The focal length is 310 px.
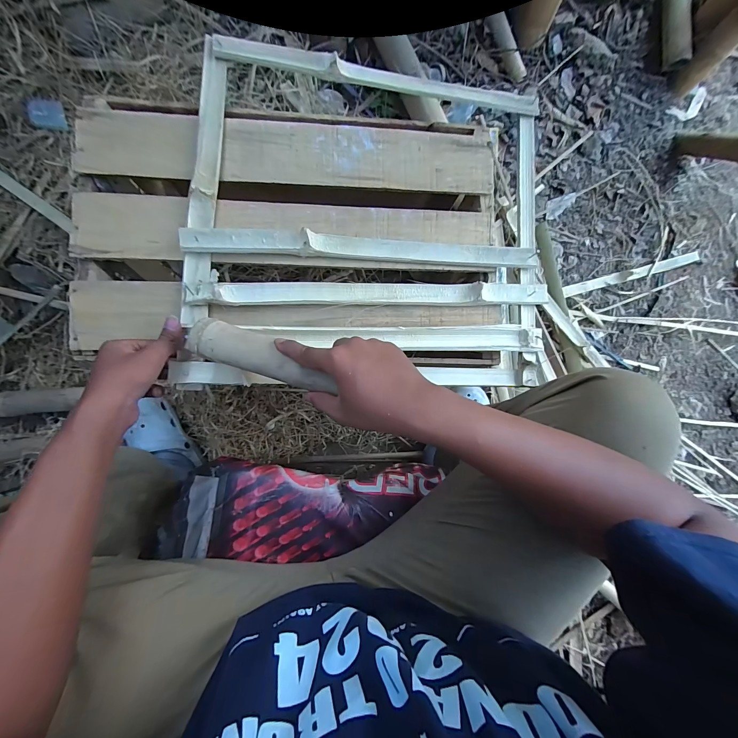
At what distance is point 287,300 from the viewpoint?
0.427 metres

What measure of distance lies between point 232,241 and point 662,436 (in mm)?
541

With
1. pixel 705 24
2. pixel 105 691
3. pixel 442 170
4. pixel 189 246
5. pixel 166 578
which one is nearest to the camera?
pixel 105 691

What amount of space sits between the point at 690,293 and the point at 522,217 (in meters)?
0.754

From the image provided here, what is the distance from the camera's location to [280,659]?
25.3cm

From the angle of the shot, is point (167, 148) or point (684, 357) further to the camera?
point (684, 357)

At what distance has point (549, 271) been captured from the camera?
808 mm

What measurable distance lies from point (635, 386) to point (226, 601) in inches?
20.32

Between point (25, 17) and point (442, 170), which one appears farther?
point (25, 17)

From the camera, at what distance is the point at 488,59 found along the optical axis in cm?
85.8

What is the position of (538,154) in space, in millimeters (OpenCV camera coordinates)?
(481, -608, 886)

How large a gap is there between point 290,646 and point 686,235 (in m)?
1.278

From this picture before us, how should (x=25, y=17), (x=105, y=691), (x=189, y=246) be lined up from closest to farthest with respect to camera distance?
(x=105, y=691) → (x=189, y=246) → (x=25, y=17)

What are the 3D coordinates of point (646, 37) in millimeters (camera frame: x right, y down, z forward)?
(787, -942, 887)

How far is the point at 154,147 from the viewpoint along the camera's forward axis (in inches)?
16.82

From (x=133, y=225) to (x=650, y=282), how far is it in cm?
117.0

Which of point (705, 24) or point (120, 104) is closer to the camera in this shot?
point (120, 104)

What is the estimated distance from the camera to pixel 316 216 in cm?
44.6

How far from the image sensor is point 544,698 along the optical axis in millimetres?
196

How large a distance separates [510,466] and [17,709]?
408 millimetres

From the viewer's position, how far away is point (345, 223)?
452 mm

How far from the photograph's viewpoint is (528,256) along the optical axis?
46.6cm

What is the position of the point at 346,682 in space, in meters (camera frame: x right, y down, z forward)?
(-0.016, 0.232, 0.231)
